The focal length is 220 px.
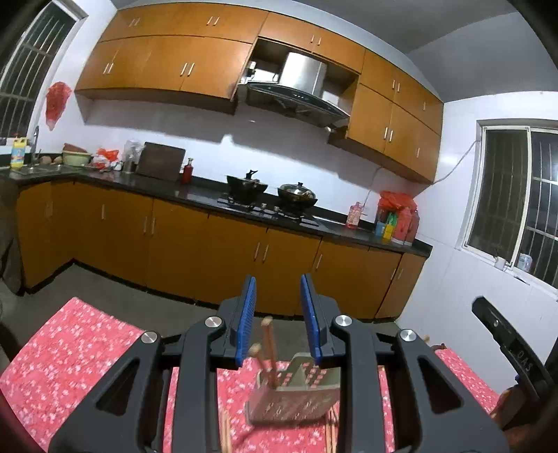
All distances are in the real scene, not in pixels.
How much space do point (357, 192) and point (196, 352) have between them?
217.5 centimetres

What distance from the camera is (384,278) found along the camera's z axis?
164.8 centimetres

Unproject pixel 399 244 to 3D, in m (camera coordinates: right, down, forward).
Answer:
(1.109, 0.169, 1.756)

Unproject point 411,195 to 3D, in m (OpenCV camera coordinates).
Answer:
(1.505, -0.351, 2.084)

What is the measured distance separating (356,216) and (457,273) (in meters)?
1.127

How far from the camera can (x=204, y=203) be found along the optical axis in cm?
126.0

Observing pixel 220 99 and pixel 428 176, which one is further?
pixel 428 176

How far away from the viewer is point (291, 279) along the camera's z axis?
1.480m

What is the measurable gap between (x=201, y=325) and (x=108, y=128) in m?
2.366

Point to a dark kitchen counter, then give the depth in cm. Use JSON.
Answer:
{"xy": [209, 199], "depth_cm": 139.4}

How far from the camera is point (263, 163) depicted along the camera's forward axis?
5.977ft

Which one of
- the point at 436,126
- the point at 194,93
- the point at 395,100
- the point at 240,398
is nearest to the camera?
the point at 240,398

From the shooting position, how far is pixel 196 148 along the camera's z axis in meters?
1.689

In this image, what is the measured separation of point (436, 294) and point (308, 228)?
1369mm

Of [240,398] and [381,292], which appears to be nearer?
[240,398]

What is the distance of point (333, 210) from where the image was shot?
79.94 inches

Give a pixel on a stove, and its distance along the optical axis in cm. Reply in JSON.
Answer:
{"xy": [269, 212], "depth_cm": 146.4}

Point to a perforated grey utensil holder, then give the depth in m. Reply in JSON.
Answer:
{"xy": [296, 397], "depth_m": 0.220}

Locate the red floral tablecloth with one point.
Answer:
[70, 352]

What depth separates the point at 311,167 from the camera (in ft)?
6.238

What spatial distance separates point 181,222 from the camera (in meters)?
1.253
